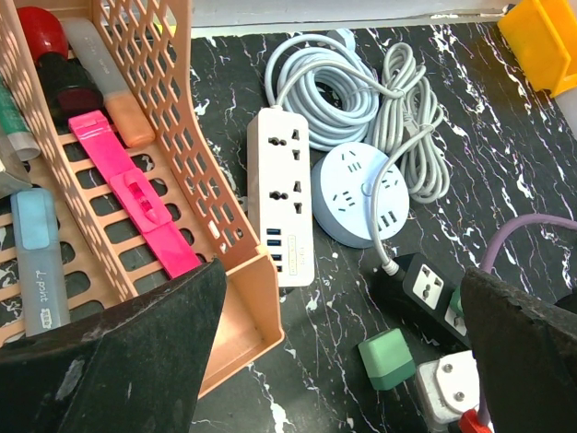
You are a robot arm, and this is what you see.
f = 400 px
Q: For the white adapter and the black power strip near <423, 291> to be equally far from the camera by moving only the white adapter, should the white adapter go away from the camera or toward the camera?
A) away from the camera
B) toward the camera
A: A
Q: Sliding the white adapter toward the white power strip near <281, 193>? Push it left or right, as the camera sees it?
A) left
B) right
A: A
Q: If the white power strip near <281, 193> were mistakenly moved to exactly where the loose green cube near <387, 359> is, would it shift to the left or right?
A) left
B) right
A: B
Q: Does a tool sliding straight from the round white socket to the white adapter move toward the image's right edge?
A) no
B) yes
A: B
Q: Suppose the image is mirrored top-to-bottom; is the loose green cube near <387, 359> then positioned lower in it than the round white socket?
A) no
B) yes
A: A
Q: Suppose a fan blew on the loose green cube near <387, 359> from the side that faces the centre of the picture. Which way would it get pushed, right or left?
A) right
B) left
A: A
